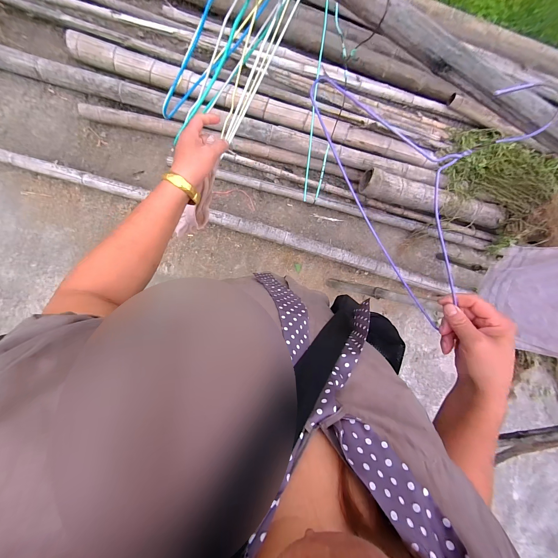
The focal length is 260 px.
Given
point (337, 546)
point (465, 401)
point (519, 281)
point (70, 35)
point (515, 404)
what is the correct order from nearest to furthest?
point (337, 546) → point (465, 401) → point (519, 281) → point (70, 35) → point (515, 404)

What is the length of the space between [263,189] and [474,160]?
1.348 meters

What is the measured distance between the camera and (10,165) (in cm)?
129.6

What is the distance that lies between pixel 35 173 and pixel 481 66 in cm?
180.4

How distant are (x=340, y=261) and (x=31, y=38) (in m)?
2.104

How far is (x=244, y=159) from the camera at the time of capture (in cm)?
149.7

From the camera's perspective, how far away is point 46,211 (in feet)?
4.367

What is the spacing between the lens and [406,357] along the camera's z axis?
1606 mm

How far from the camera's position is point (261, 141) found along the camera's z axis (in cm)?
145.1

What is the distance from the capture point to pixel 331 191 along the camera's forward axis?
1.557 meters

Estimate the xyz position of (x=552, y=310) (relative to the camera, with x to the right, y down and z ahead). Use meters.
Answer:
(0.763, 0.088, 0.717)

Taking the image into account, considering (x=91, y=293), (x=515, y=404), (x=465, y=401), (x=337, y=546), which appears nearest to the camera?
(x=337, y=546)

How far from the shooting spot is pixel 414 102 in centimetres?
170.5

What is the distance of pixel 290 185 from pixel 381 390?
1.483 metres

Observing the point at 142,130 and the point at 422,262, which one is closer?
the point at 142,130

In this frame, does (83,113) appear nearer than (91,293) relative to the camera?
No

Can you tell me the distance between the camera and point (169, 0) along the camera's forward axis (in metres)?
1.500

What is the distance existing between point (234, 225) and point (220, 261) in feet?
0.721

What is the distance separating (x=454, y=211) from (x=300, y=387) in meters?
1.736

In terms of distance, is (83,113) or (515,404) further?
(515,404)

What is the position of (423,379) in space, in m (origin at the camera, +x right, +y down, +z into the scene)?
(0.887, 0.619, 1.582)

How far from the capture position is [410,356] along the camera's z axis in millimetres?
1595

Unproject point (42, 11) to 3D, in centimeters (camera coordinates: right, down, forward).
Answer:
(-124.0, -140.1, 134.7)
